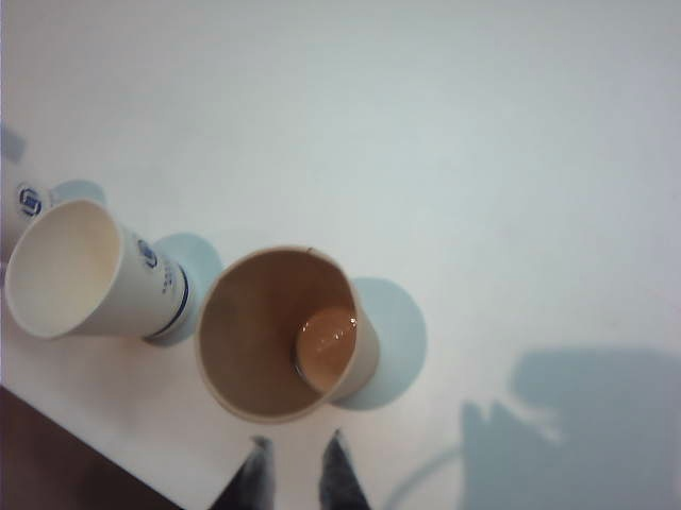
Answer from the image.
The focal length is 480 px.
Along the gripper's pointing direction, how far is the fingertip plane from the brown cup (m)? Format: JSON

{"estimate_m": 0.135}

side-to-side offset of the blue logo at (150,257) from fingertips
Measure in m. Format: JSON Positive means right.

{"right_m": -0.106}

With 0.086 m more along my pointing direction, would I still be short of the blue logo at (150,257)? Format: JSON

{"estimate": true}

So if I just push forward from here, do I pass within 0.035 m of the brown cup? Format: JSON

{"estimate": false}

